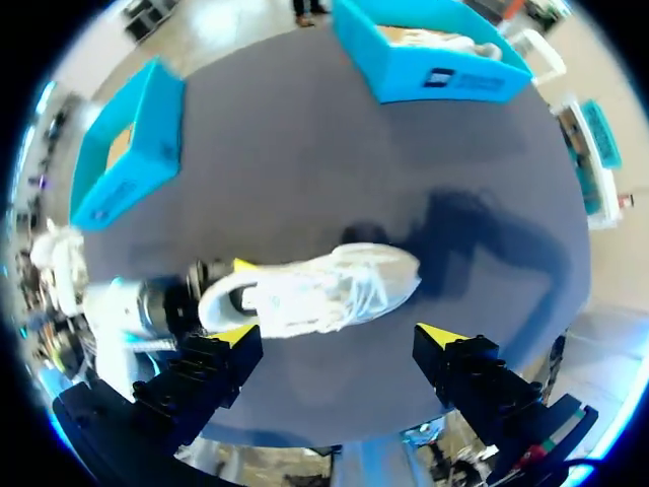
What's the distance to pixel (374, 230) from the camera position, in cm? It's about 31.9cm away.
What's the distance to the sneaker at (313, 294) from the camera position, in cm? It's about 23.0cm away.
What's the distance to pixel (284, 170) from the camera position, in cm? It's about 31.8cm away.
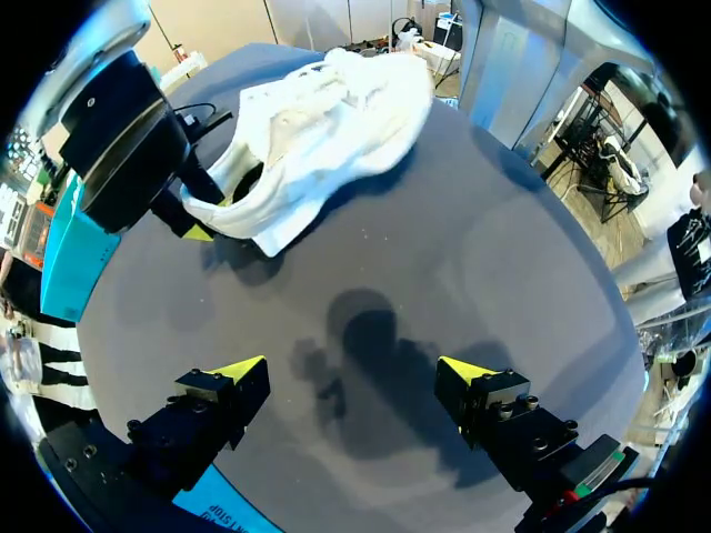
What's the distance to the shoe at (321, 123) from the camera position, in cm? It's about 16.8cm away.
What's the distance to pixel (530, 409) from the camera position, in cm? It's about 5.1cm away.
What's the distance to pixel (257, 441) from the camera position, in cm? It's about 20.0cm away.
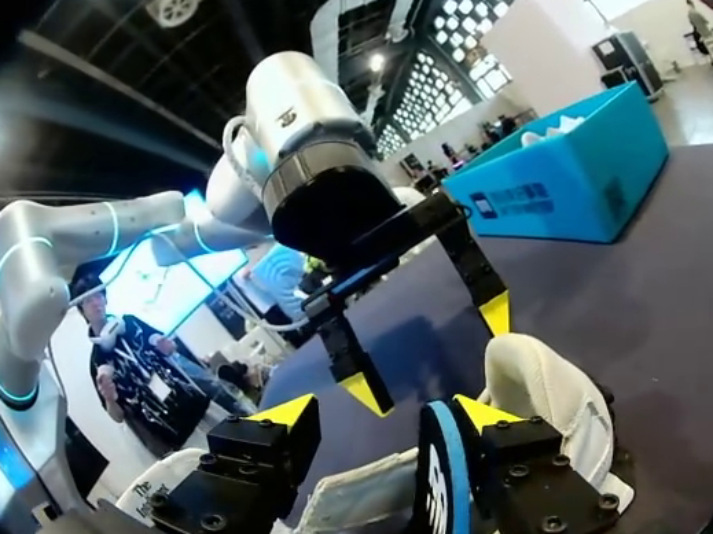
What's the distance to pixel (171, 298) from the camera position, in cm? It's about 156.6cm away.
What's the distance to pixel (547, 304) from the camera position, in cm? It's about 26.0cm away.
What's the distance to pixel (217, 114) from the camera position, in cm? It's about 511.1cm away.
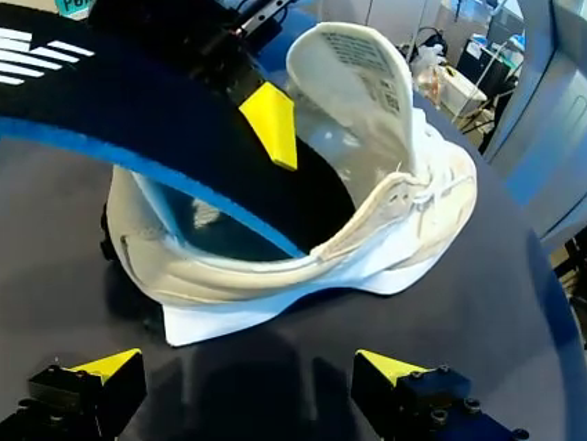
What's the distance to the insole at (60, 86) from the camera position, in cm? It's about 5.2cm away.
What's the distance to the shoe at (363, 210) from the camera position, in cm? It's about 12.1cm away.
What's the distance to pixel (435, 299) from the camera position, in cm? It's about 20.8cm away.
